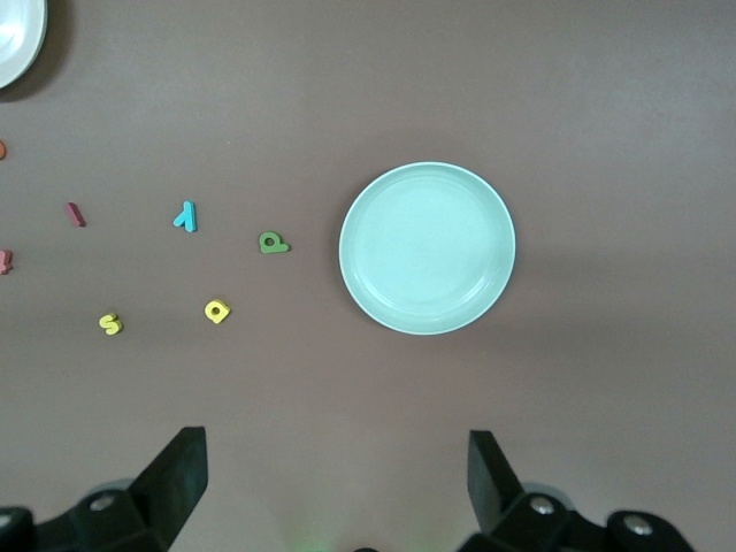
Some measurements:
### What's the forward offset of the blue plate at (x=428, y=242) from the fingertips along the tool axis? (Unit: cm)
about 36.4 cm

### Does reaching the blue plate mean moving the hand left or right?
right

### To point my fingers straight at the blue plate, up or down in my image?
up

